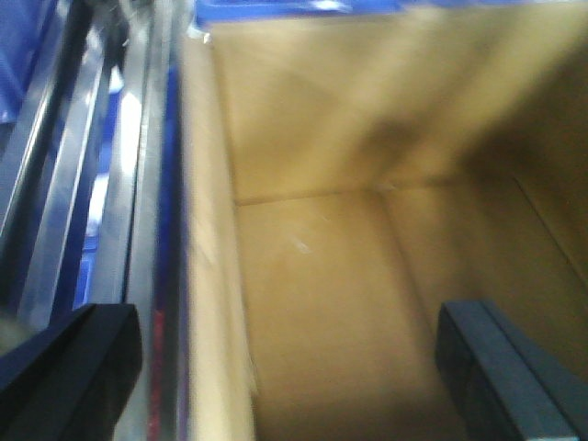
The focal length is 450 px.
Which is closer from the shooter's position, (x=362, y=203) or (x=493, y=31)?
(x=493, y=31)

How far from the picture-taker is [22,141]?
1.648 ft

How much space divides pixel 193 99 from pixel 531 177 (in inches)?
13.37

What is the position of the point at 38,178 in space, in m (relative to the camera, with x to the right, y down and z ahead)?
(-0.250, -0.022, 0.472)

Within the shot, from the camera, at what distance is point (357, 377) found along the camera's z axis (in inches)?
13.56

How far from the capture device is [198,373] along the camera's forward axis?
155mm

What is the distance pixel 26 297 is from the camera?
0.386m

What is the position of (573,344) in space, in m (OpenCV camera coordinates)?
(0.235, 0.115, 0.363)

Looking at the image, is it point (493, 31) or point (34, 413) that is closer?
point (34, 413)

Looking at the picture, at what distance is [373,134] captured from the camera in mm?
383

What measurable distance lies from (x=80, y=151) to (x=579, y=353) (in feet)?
1.661

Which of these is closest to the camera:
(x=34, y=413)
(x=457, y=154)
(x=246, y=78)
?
(x=34, y=413)

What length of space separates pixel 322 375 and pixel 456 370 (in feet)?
0.854

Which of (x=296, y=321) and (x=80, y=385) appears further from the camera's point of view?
(x=296, y=321)

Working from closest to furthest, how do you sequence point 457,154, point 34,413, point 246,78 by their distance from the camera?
point 34,413 < point 246,78 < point 457,154

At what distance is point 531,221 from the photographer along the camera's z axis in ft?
1.406

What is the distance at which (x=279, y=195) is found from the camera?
41.9cm

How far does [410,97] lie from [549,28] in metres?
0.105

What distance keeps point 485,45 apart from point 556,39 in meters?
0.056

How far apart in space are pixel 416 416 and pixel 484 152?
24.0cm

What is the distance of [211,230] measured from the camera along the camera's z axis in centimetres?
19.6

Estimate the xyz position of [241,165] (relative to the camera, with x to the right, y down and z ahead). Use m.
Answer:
(-0.034, -0.030, 0.389)

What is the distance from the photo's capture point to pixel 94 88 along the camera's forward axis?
536 mm
